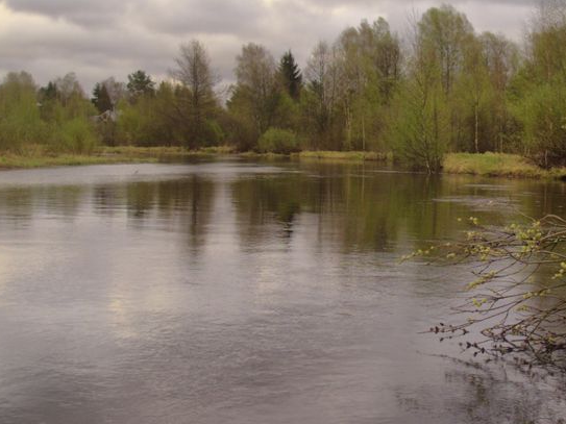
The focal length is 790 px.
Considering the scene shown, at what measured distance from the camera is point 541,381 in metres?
6.91

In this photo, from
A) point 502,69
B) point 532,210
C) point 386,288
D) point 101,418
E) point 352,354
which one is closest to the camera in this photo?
point 101,418

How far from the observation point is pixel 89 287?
35.8 feet

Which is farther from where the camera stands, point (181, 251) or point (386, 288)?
point (181, 251)

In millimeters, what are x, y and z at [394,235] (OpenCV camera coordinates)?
(2347, 500, 16557)

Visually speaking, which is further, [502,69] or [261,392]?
[502,69]

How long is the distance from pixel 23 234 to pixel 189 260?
15.6ft

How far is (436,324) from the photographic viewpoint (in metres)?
8.91

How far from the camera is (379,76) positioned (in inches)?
2655

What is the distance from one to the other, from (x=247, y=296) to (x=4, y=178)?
93.8ft

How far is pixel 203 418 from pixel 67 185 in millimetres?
27528

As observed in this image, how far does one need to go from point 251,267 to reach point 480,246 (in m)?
6.08

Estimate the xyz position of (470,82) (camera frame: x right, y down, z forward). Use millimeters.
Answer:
(12823, -8822, 53006)

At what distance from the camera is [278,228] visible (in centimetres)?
1779

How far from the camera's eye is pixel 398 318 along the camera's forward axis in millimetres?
9226

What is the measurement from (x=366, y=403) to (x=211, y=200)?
19.2 meters

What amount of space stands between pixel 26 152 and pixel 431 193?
33.6 m

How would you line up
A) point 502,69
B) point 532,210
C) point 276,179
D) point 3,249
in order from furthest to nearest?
point 502,69
point 276,179
point 532,210
point 3,249

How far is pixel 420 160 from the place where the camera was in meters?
47.3

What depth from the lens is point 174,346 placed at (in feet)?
26.3

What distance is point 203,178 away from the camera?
38.2 meters

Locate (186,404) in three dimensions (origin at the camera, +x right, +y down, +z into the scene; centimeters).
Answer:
(-75, 151, 639)

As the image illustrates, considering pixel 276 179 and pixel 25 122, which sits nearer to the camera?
pixel 276 179
